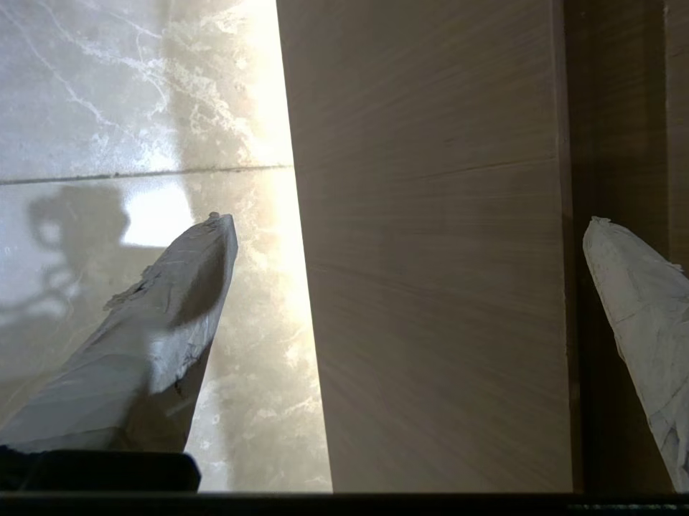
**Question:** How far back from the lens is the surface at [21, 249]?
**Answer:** The depth is 46.6 cm.

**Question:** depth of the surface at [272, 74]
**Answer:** Maybe 53.5 cm.

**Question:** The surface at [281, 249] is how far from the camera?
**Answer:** About 55.7 cm from the camera.

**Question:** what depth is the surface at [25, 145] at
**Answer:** 46.0 cm from the camera.

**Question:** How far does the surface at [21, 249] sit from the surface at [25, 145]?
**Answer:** Best guess: 10.0 cm.

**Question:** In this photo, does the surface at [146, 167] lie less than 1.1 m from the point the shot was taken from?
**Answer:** yes

